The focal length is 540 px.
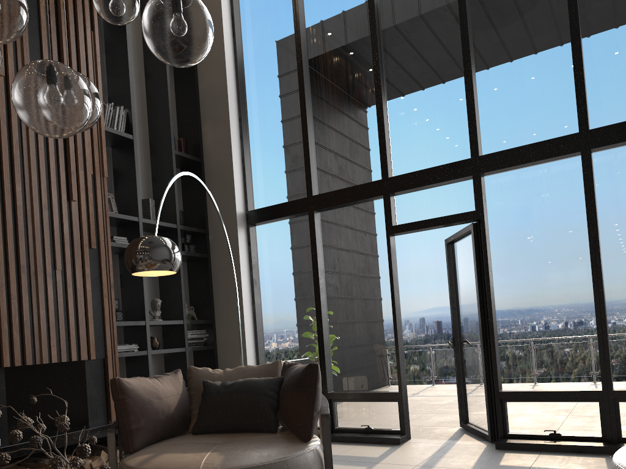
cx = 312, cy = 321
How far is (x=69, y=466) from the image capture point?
4.13 m

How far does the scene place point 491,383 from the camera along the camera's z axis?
15.5 ft

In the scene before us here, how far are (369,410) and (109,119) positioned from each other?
379 centimetres

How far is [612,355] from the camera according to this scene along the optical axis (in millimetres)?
4241

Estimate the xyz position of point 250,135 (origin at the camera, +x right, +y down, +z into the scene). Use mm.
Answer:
(-708, -2127, 6105)

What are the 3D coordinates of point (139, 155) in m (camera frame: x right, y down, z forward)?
(-1.87, -1.79, 5.77)

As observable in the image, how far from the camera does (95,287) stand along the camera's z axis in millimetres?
4614

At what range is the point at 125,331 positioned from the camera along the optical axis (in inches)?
212

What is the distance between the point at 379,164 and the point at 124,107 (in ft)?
8.57

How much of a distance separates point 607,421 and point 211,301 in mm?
4054

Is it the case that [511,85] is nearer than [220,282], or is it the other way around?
[511,85]

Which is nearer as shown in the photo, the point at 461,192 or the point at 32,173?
the point at 32,173

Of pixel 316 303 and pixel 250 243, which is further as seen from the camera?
pixel 250 243

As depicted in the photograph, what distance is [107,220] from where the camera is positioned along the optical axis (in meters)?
4.76

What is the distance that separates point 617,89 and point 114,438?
456 centimetres

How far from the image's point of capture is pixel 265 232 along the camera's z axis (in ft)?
19.8

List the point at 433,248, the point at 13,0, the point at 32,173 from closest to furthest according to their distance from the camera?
the point at 13,0, the point at 32,173, the point at 433,248

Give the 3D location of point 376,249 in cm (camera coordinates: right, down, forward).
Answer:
(63, -71, 530)

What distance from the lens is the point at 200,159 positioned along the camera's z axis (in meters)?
6.08

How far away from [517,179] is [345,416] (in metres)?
2.76

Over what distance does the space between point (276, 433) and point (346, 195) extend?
2704 millimetres

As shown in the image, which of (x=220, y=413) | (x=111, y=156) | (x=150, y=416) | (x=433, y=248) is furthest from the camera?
(x=433, y=248)

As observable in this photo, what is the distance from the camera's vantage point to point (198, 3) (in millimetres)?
1743
